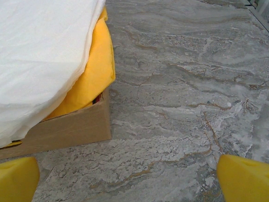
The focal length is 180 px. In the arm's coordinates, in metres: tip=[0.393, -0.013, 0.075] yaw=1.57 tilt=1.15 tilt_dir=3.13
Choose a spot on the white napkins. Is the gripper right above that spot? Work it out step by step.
White napkins: at (28, 54)
Spot straight below the gripper: (127, 193)
Error right in the image ≈ -0.087 m
Error up in the image ≈ 0.100 m
Image right, in the arm's axes = (cos(yaw), sin(yaw)) = (cos(1.57), sin(1.57)) = (0.001, 1.000)
Image up, in the arm's axes = (-sin(yaw), cos(yaw)) = (-1.000, 0.001)
Move = error right · image right + error up · image up = -0.087 · (0.001, 1.000) + 0.100 · (-1.000, 0.001) = (-0.100, -0.087) m
Target = tip + move = (0.393, -0.013) + (-0.100, -0.087) = (0.293, -0.100) m
Length of the move = √((-0.100)² + (-0.087)²) = 0.133 m
Lined up (within 0.02 m)? 0.133 ≥ 0.02, so no
